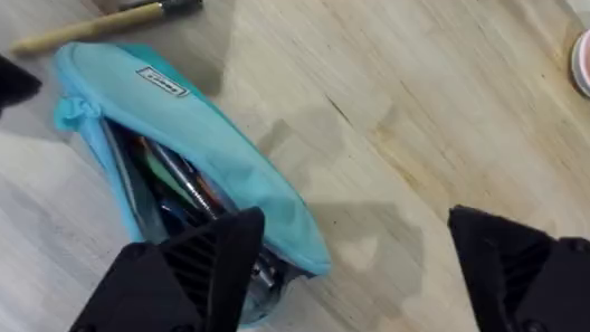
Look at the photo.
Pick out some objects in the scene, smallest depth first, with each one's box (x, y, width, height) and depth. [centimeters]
1. light blue pencil case: [55, 42, 275, 283], 26.9 cm
2. wooden stick: [11, 3, 153, 53], 31.7 cm

